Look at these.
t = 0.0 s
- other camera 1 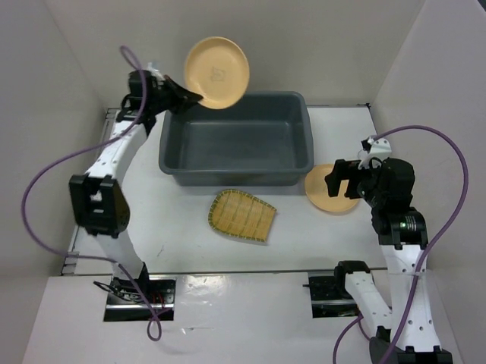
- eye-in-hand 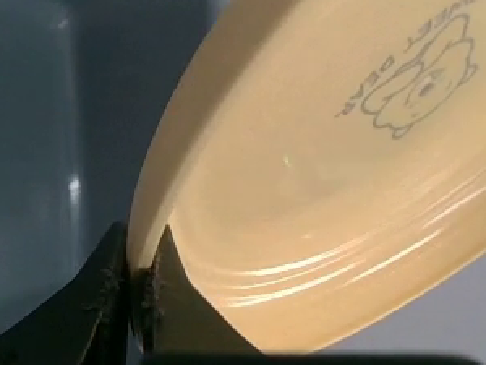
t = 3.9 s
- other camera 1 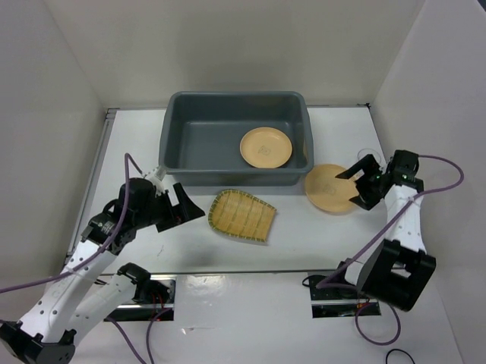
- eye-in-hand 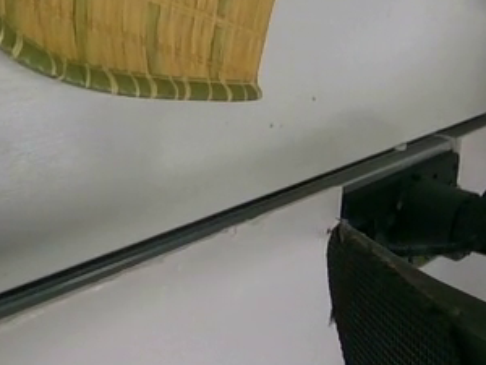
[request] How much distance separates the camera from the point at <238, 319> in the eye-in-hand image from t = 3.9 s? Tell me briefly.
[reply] Estimated at 18.7 in.
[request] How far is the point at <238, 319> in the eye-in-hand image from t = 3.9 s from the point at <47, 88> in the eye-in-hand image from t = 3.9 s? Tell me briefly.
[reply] Roughly 9.3 in in a straight line.
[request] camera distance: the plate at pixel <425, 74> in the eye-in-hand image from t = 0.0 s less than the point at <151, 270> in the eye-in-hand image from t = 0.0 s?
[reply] No.
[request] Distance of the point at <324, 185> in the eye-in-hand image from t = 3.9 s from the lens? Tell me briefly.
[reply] Maybe 20.4 in.
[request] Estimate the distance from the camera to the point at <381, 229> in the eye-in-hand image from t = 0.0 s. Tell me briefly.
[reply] Approximately 8.8 in.
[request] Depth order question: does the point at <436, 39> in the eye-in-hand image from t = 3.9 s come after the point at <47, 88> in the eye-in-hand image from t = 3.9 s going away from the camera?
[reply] Yes.
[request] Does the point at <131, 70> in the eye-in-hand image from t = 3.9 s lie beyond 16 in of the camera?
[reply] No.
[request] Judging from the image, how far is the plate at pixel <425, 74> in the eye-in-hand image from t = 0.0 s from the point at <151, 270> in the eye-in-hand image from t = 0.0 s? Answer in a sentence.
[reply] The distance is about 3.8 in.
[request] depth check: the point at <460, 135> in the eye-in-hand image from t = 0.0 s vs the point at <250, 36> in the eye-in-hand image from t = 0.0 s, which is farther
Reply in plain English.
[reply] Looks like the point at <460, 135> in the eye-in-hand image from t = 0.0 s.
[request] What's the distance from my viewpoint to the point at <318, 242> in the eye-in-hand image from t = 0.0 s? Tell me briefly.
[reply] Maybe 8.2 in.
